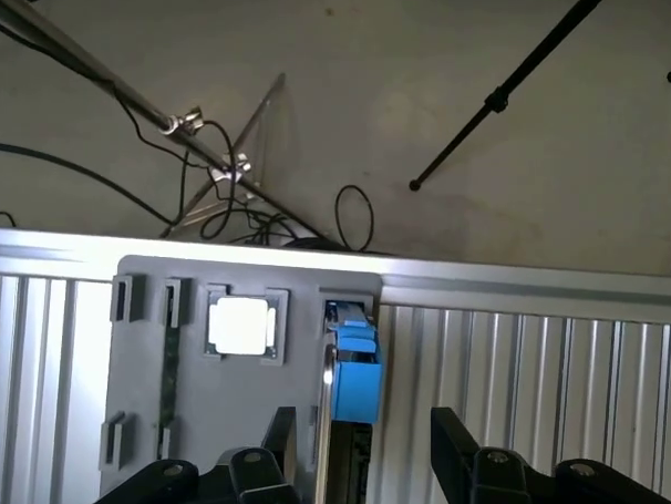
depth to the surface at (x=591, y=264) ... 1.160 metres.
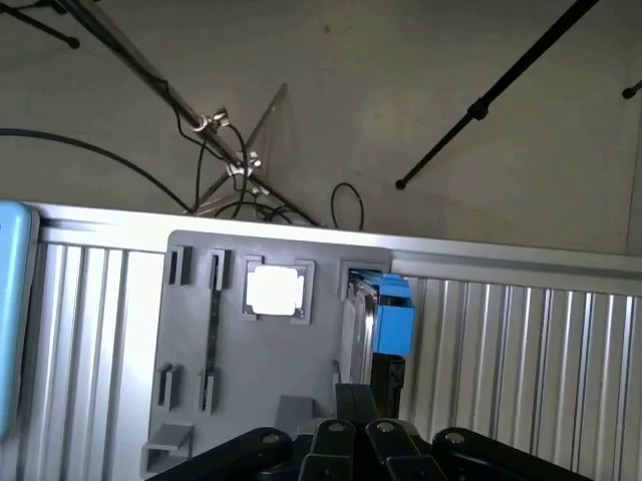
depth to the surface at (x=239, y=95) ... 1.205 metres.
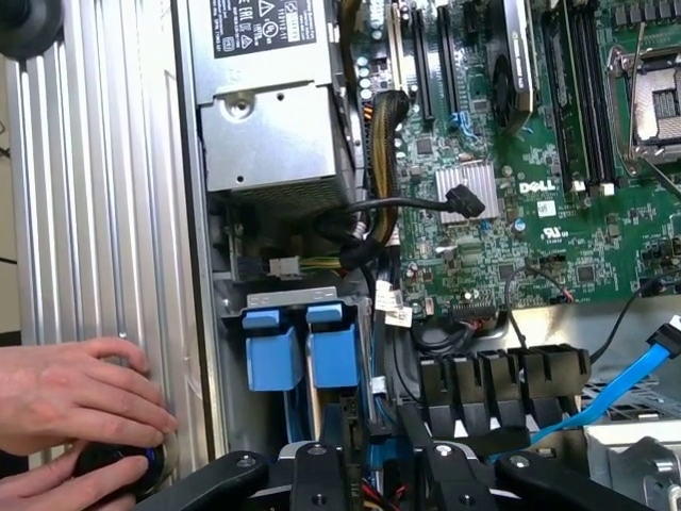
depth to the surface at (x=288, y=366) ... 0.203 metres.
